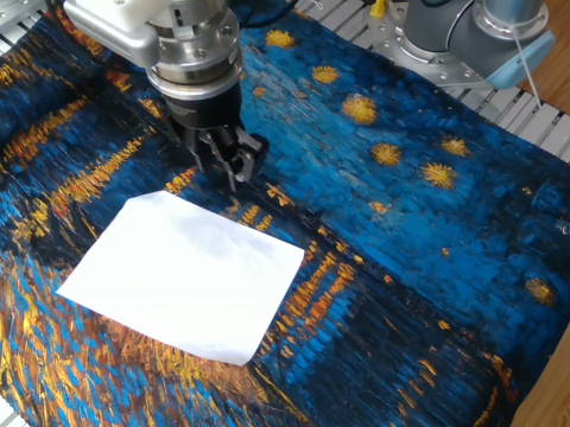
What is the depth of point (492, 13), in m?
0.816
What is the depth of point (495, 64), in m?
0.873
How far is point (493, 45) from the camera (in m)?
0.849
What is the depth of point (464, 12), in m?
0.889
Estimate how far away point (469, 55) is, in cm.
90.4
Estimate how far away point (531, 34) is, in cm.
82.4
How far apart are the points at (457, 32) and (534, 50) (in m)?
0.129
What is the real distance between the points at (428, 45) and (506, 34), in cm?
18.4
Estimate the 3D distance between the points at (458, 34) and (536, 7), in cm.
14.4
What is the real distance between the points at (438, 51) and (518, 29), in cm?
19.3
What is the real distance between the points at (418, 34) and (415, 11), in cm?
4.3
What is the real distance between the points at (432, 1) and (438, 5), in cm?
1.1
